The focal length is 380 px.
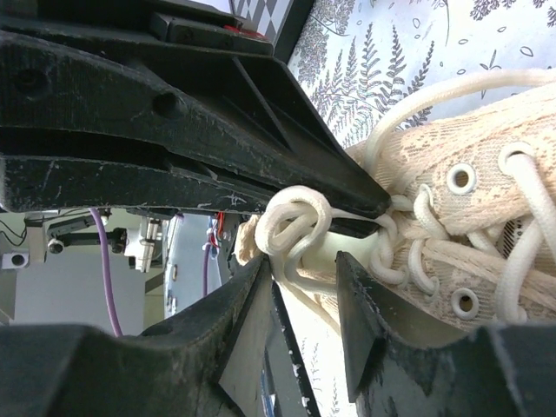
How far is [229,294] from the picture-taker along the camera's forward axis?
98 millimetres

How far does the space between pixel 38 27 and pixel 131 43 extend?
0.90 inches

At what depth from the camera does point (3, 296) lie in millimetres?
876

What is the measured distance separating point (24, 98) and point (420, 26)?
20.0 cm

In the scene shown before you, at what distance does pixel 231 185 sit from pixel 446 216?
0.07 metres

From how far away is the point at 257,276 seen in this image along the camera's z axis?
0.12 meters

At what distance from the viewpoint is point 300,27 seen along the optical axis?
36.3 centimetres

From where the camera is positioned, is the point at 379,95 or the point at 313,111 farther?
the point at 379,95

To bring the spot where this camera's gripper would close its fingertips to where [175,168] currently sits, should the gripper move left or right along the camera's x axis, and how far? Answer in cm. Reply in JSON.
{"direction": "left", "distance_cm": 4.3}

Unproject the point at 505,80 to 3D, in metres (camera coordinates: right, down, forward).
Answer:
(0.073, -0.041, 0.115)

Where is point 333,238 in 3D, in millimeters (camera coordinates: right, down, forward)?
(22, 12, 150)

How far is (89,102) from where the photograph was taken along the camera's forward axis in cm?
10.4

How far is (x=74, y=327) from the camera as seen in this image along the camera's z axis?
36 millimetres

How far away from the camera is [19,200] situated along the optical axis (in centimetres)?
11.5

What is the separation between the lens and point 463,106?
6.91 inches

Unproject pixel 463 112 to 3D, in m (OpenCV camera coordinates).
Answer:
(0.090, -0.046, 0.175)

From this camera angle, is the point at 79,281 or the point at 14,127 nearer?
the point at 14,127

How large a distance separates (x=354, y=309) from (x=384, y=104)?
0.568ft

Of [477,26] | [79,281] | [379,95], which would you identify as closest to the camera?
[477,26]

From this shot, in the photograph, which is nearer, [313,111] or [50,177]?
[50,177]

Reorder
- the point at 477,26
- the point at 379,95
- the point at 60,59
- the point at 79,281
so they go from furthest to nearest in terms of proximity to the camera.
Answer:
the point at 79,281, the point at 379,95, the point at 477,26, the point at 60,59

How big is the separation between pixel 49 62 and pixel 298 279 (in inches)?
3.95

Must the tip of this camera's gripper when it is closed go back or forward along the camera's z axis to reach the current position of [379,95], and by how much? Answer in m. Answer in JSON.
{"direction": "forward", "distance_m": 0.091}

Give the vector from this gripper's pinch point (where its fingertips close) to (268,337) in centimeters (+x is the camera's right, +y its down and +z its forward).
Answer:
(-1.9, 10.2, 20.7)

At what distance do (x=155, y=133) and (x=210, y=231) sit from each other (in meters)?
0.49

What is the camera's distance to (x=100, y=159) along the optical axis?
117 mm

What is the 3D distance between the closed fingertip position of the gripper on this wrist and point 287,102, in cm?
6.4
